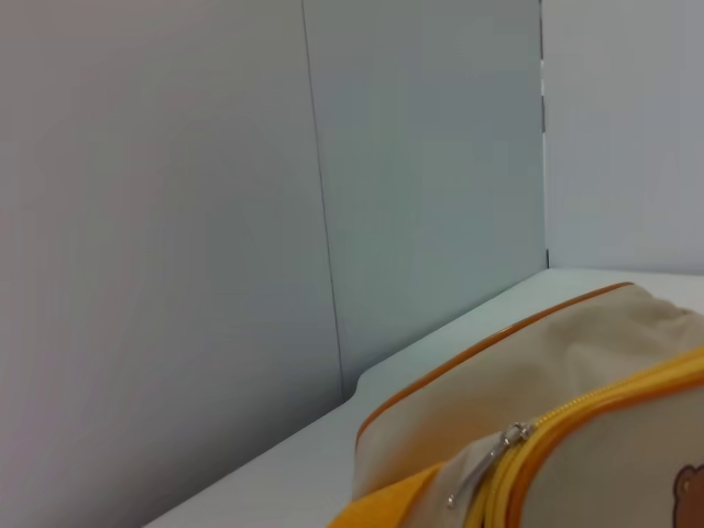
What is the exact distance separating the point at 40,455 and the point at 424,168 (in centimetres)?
38.5

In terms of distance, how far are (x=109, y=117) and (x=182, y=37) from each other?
7.0 cm

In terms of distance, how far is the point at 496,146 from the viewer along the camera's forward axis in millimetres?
690

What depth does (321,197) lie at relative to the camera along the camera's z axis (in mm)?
516

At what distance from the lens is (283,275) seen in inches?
19.52

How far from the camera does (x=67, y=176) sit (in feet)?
1.209

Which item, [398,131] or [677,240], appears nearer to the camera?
[398,131]

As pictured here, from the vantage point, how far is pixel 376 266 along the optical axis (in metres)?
0.576

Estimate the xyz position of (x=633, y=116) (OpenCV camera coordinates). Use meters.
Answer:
(0.301, -0.158, 0.706)

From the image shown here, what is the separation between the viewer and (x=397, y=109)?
56.7cm

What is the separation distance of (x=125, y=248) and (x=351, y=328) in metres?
0.221

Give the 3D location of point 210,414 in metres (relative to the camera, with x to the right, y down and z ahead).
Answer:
(-0.092, 0.101, 0.461)

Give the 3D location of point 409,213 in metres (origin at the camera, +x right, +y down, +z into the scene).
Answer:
(0.058, -0.048, 0.600)

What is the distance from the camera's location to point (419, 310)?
63.0cm

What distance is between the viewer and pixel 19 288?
1.167 ft

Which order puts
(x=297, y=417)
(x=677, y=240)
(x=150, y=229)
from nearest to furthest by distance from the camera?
(x=150, y=229) < (x=297, y=417) < (x=677, y=240)

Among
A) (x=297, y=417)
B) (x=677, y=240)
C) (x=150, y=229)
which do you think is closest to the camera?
(x=150, y=229)

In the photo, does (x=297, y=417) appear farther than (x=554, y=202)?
No

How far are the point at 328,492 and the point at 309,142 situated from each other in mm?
248

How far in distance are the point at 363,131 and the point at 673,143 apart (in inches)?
14.10

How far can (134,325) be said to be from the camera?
0.409m

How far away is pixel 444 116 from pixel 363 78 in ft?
0.377

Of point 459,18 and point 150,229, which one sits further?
point 459,18
